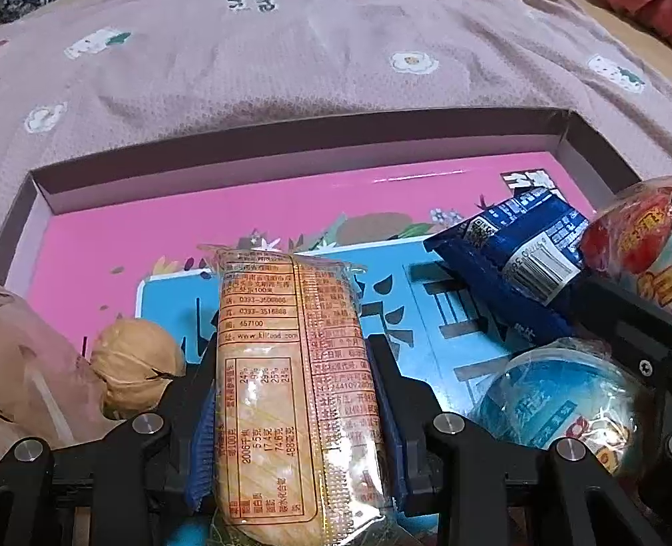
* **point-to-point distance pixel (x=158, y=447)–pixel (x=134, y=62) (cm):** 31.3
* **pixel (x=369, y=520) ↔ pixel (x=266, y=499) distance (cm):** 2.2
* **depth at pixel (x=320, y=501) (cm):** 7.7
